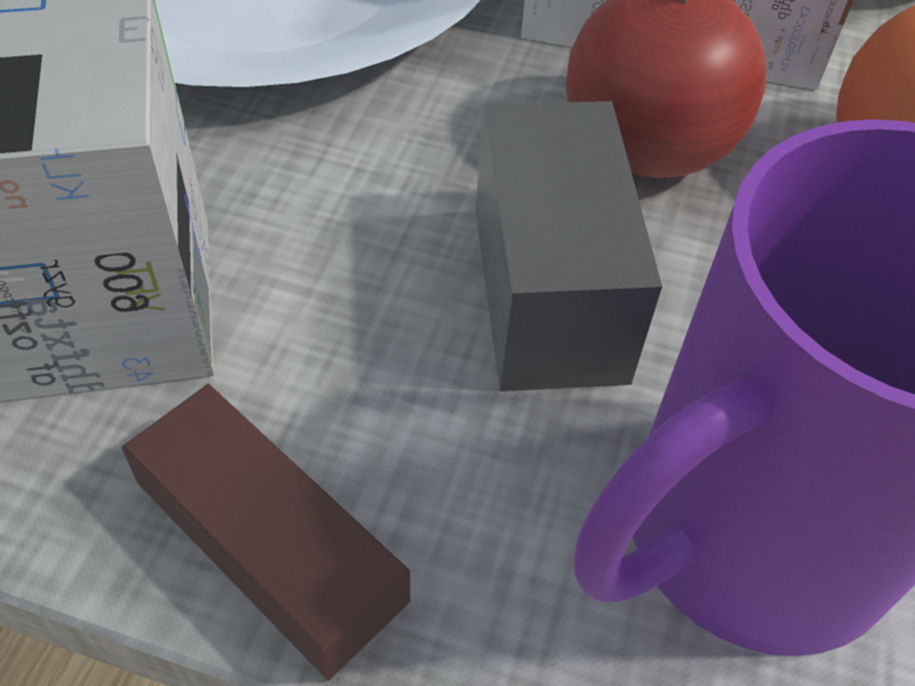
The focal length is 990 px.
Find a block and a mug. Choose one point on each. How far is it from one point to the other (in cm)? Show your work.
Block: at (562, 247), depth ≈ 27.7 cm
Mug: at (823, 430), depth ≈ 18.3 cm
Difference in the image plane ≈ 5.8 cm
Depth difference = 27.7 - 18.3 = 9.4 cm
Straight-line distance = √(difference in the image plane² + depth difference²) = √(5.8² + 9.4²) = 11.0 cm
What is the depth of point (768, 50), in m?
0.39
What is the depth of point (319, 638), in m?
0.23
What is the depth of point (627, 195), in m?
0.29
